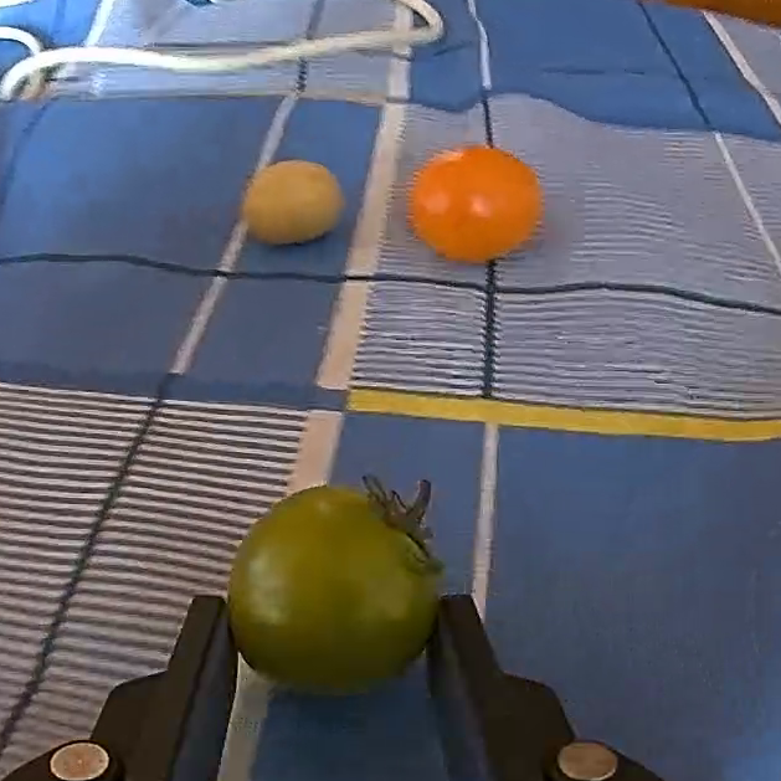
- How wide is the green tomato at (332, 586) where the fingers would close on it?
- 3 cm
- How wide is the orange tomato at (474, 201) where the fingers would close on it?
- 4 cm
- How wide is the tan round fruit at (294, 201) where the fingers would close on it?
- 3 cm
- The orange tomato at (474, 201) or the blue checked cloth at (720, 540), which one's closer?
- The blue checked cloth
